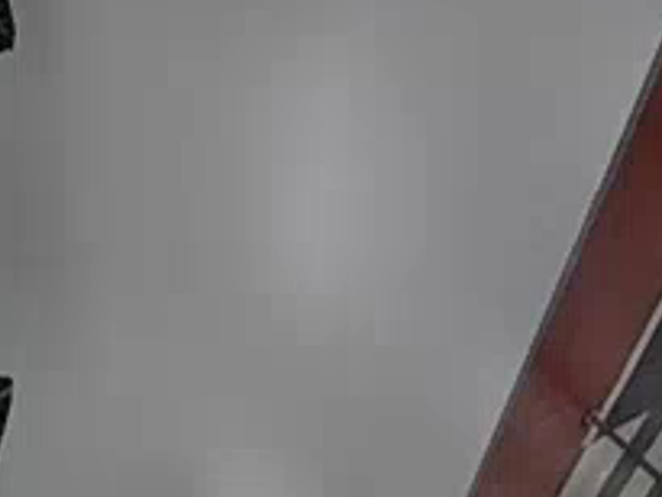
What's the depth of point (x=166, y=424) in this frame? Answer in cm. Say it as you would aloud.

Thirty-seven centimetres.

Where along the depth axis is point (x=660, y=162), counting from the camera? Answer in cm. Say it as you would aloud.

Two hundred forty centimetres.

Of point (x=660, y=308) and point (x=318, y=66), which sits deeper in the scene?

Point (x=660, y=308).

If I drew a straight line from point (x=660, y=162) to point (x=53, y=127), how long would it be? Answer in cm. Say it as you would aloud.

Two hundred forty-eight centimetres.

Along the viewing direction, how far away is point (x=53, y=127)? Answer in cm. Say it as you would aloud.

Twenty-four centimetres.

Which has the lower depth value, point (x=515, y=37) or point (x=463, y=430)?

Point (x=515, y=37).

